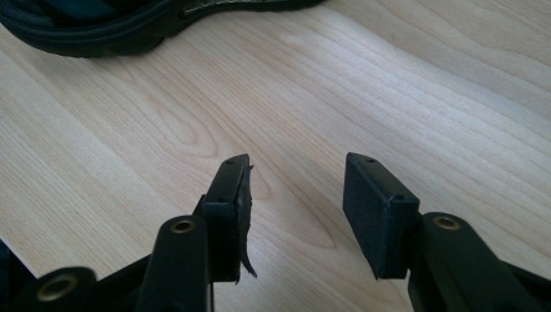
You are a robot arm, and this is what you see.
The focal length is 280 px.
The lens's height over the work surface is 14.3cm.
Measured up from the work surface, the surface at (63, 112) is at 0.0cm.
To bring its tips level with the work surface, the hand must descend 3.0cm.
